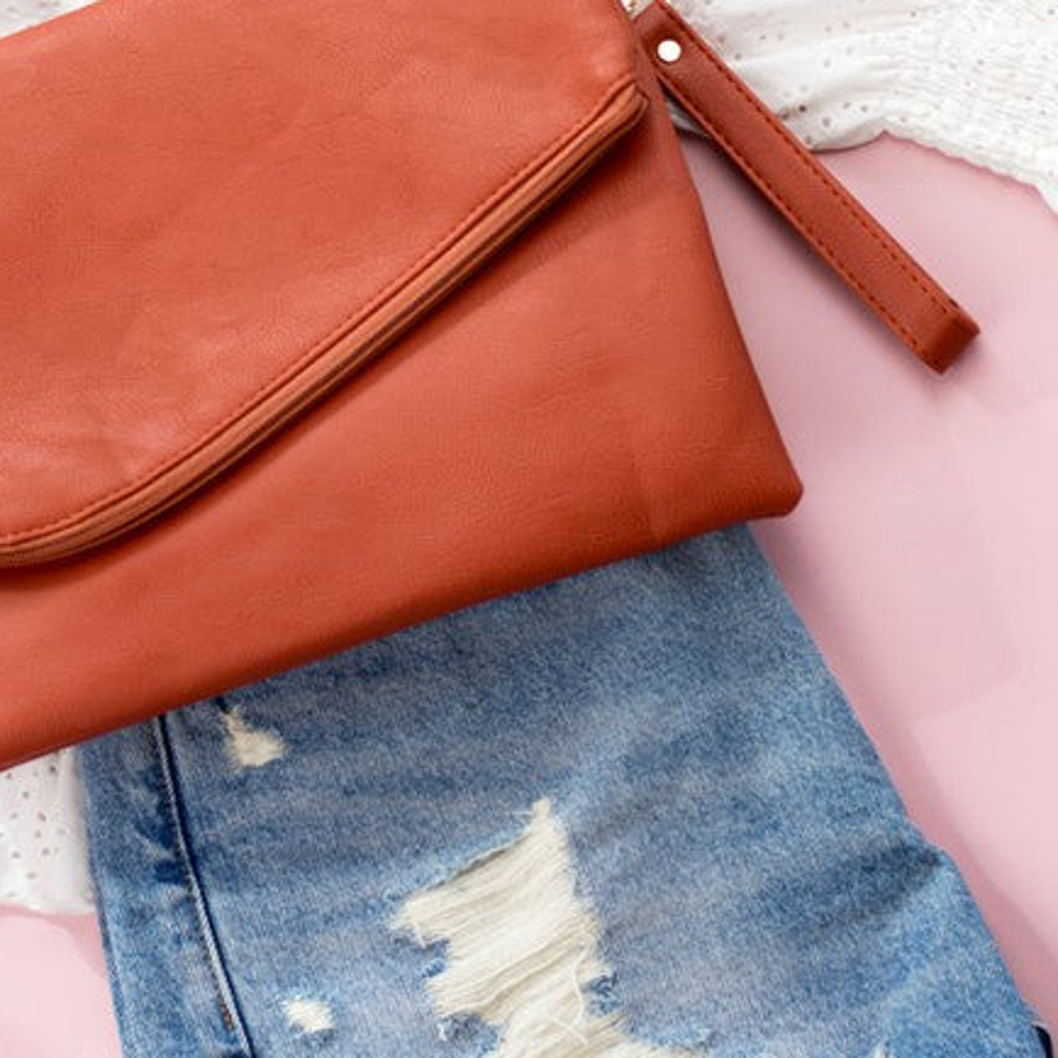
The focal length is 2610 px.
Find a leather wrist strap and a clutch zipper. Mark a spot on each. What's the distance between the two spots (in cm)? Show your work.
Leather wrist strap: pixel (800, 186), depth: about 91.5 cm
Clutch zipper: pixel (274, 408), depth: about 83.2 cm
Offset across the image: about 19.6 cm
Depth offset = 91.5 - 83.2 = 8.3 cm
Total distance = sqrt(offset across the image^2 + depth offset^2) = sqrt(19.6^2 + 8.3^2) = 21.3 cm
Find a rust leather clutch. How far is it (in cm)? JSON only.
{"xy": [232, 325], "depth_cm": 84.0}
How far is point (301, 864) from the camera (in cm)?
93.5
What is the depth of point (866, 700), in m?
0.945
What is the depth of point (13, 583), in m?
0.849
